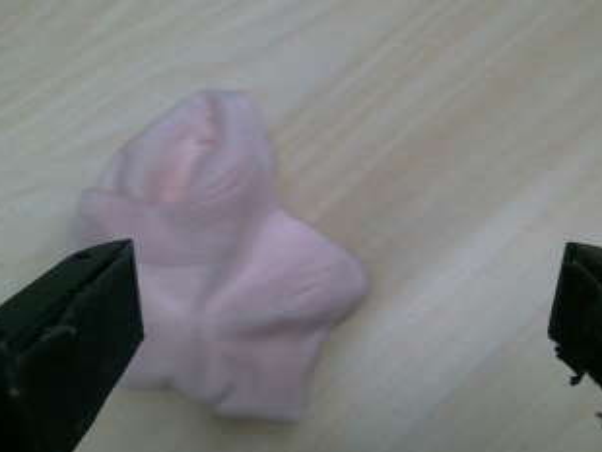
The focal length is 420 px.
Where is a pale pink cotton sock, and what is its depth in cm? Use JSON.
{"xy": [251, 284], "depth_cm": 15.1}
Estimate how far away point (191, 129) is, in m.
0.154
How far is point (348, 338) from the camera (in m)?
0.153
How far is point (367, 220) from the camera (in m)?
0.159
